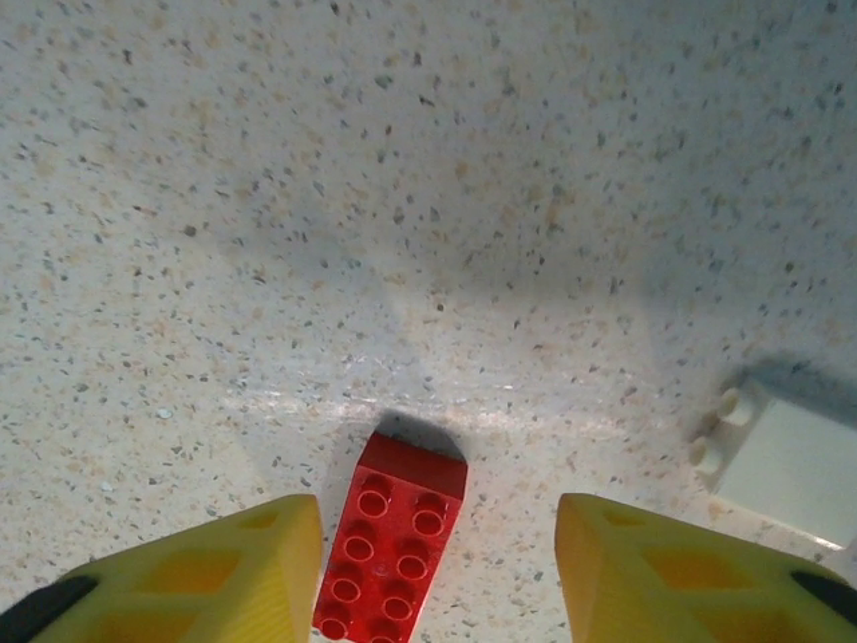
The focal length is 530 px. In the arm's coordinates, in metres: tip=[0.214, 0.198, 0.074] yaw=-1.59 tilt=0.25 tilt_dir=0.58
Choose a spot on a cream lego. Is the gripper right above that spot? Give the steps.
Cream lego: pixel (790, 462)
Spot straight below the gripper: (467, 389)
Offset right in the picture ≈ 0.083 m
Offset up in the picture ≈ -0.010 m
Picture right, in the arm's axes = (cos(yaw), sin(yaw)) = (cos(-1.59), sin(-1.59)) = (-0.019, -1.000)
Picture up, in the arm's axes = (-sin(yaw), cos(yaw)) = (1.000, -0.019)
Move = offset right × picture right + offset up × picture up = 0.083 × (-0.019, -1.000) + (-0.010) × (1.000, -0.019) = (-0.012, -0.083) m
Target = tip + move = (0.214, 0.198) + (-0.012, -0.083) = (0.202, 0.115) m
Length of the move = √((-0.012)² + (-0.083)²) = 0.084 m
Lined up (within 0.02 m)? 0.084 ≥ 0.02, so no
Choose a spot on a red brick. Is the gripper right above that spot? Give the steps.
Red brick: pixel (395, 549)
Spot straight below the gripper: (467, 389)
Offset right in the picture ≈ -0.019 m
Offset up in the picture ≈ -0.043 m
Picture right, in the arm's axes = (cos(yaw), sin(yaw)) = (cos(-1.59), sin(-1.59)) = (-0.019, -1.000)
Picture up, in the arm's axes = (-sin(yaw), cos(yaw)) = (1.000, -0.019)
Move = offset right × picture right + offset up × picture up = -0.019 × (-0.019, -1.000) + (-0.043) × (1.000, -0.019) = (-0.043, 0.020) m
Target = tip + move = (0.214, 0.198) + (-0.043, 0.020) = (0.171, 0.218) m
Length of the move = √((-0.043)² + 0.020²) = 0.047 m
Lined up (within 0.02 m)? 0.047 ≥ 0.02, so no
